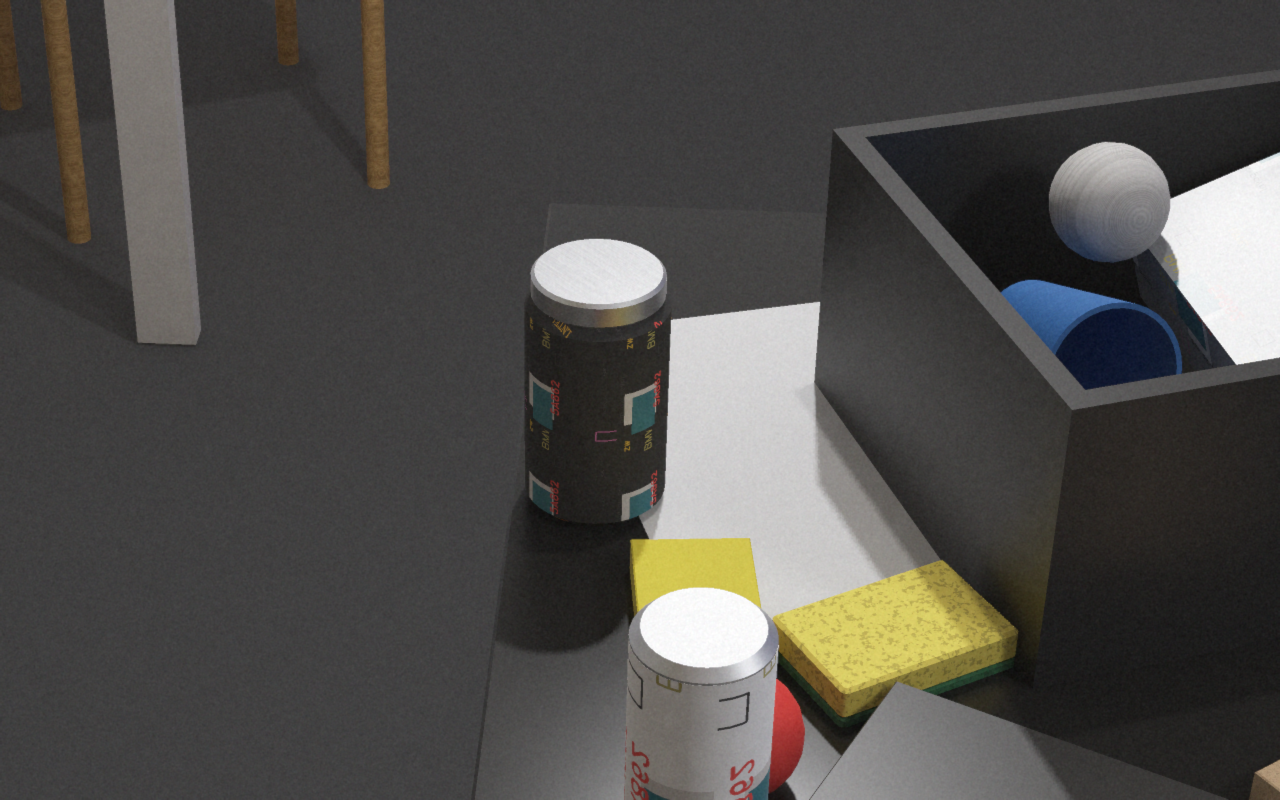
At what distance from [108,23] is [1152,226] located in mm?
1533

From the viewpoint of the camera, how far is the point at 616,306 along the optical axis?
1316 millimetres

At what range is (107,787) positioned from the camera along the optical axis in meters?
2.240

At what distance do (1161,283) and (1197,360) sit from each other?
0.048m

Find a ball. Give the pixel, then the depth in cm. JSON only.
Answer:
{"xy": [1109, 202], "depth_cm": 137.6}

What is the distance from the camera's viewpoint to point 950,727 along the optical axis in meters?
1.225

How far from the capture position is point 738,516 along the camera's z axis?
140.5 centimetres

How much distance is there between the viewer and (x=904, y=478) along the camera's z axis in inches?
55.41

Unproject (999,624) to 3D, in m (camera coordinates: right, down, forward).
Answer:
(0.183, 0.114, 1.289)

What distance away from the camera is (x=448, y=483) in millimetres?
2643

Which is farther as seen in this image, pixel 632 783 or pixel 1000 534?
pixel 1000 534

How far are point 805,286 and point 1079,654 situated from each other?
0.408 meters

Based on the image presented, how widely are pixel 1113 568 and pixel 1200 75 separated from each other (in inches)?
93.51

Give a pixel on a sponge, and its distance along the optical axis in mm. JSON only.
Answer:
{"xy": [893, 641], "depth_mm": 1276}

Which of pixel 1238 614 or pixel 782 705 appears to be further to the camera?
pixel 1238 614

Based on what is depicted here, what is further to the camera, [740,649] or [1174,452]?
[1174,452]

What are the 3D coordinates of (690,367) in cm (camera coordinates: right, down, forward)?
(3.1, -2.0, 153.3)

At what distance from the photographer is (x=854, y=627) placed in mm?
1284

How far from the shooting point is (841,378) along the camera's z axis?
1.477 m
